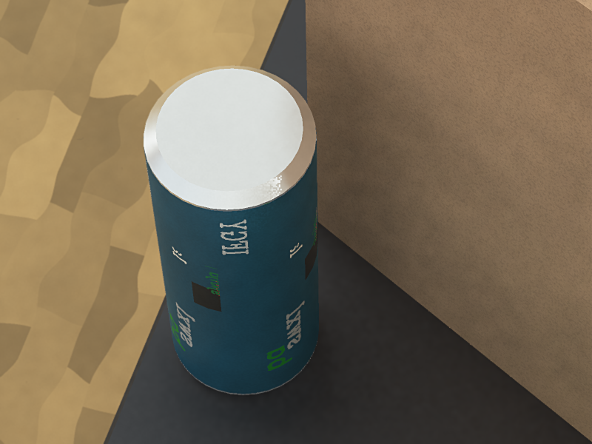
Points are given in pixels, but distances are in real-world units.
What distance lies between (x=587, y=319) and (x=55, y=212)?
0.898 meters

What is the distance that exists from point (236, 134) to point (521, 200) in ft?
0.299

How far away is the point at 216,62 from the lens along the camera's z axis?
1.555 metres

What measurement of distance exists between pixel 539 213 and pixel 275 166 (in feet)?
0.275

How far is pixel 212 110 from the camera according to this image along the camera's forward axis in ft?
1.980

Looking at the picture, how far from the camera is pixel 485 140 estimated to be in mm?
602

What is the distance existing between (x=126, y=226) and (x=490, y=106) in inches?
35.91

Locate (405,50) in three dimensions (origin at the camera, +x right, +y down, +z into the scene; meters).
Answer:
(0.033, -0.052, 0.602)

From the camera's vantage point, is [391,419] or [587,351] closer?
[587,351]

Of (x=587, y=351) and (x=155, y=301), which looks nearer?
(x=587, y=351)

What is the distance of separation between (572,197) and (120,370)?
33.97 inches

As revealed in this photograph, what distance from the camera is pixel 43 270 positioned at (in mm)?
1459

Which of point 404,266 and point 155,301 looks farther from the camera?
point 155,301

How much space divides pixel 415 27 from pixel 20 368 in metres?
0.878

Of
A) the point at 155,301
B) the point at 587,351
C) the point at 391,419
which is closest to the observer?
the point at 587,351

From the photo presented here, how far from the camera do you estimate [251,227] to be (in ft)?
1.969

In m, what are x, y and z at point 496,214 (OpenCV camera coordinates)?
(0.064, -0.002, 0.629)

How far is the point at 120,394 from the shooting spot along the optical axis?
140.5 centimetres

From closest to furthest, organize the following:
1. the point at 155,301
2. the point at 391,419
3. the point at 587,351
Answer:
the point at 587,351 < the point at 391,419 < the point at 155,301

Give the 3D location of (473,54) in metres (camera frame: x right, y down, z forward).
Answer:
(0.052, -0.049, 0.573)

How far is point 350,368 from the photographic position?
70.7 cm

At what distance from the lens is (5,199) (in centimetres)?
149.2

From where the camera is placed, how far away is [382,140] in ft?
2.146
